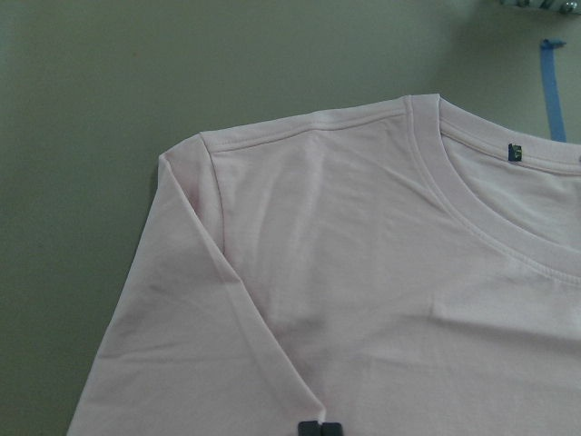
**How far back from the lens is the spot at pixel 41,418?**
19.0 cm

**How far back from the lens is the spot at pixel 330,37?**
29.0 cm

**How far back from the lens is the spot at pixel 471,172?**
25.3 cm

